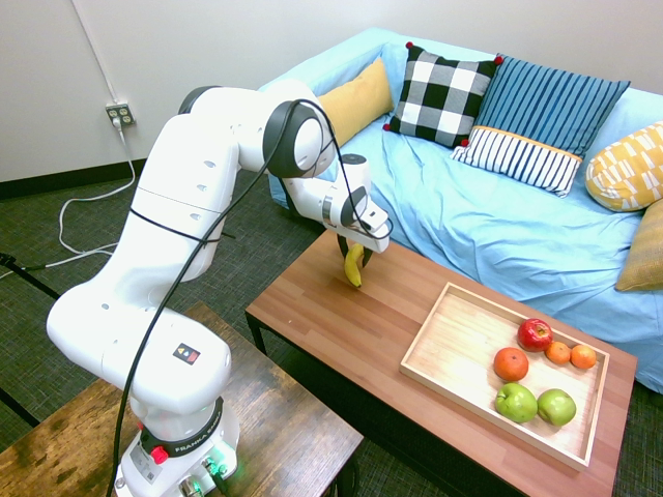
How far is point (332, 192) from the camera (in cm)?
94.8
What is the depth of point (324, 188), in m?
0.958
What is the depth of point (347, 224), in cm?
95.5
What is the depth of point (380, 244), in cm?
108.2
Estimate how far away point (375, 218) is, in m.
1.055
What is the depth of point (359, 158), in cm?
98.1
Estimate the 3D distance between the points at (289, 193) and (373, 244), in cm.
29.3
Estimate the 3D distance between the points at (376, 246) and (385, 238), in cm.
3.4
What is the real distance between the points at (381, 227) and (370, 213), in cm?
4.7
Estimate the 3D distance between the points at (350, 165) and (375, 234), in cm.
19.9
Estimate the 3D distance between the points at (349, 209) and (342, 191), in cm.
4.8
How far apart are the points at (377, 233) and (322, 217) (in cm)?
17.0
